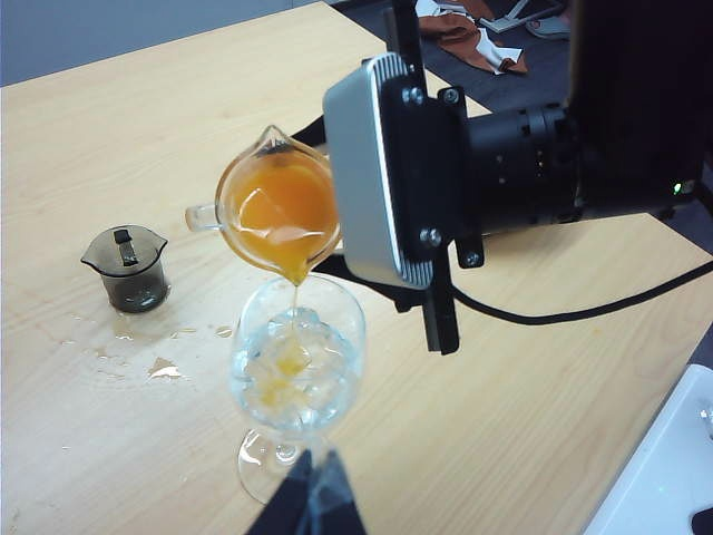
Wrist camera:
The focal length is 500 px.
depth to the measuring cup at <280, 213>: 9.4 in
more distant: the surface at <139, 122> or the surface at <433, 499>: the surface at <139, 122>
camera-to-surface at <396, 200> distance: 6.5 in
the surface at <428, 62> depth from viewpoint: 97.9 in
